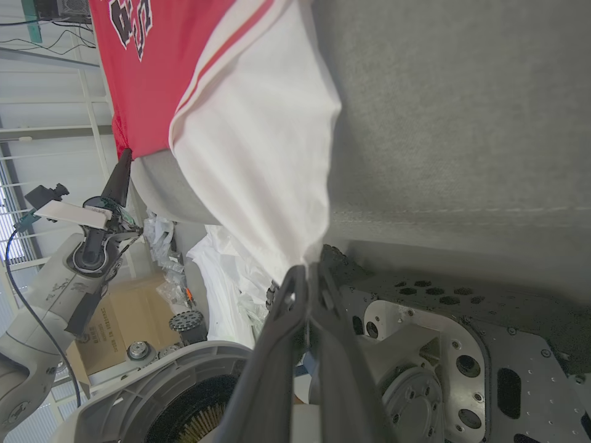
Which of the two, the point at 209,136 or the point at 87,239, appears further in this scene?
the point at 87,239

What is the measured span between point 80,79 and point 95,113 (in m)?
0.232

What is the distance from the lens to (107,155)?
2.306 m

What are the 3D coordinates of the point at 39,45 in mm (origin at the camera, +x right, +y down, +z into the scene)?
(-1129, -775, 1311)

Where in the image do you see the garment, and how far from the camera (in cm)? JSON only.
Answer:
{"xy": [253, 135], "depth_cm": 14.9}

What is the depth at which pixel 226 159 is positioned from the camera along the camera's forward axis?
0.159 meters

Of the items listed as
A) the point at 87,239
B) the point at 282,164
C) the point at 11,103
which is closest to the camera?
the point at 282,164

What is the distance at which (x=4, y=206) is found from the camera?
2.026 metres

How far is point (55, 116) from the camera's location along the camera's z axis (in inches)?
81.63

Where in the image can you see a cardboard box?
[119,320]

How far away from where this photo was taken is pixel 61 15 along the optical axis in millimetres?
1213

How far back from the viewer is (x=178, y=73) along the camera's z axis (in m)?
0.227

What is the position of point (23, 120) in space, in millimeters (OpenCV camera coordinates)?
(-1786, -661, 1973)

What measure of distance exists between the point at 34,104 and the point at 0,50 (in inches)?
37.09

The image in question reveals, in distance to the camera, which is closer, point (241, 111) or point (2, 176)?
point (241, 111)

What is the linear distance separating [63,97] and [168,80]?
2.458 m

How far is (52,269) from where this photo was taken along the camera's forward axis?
37.8 centimetres

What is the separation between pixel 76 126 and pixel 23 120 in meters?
0.293

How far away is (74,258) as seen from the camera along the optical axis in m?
0.380
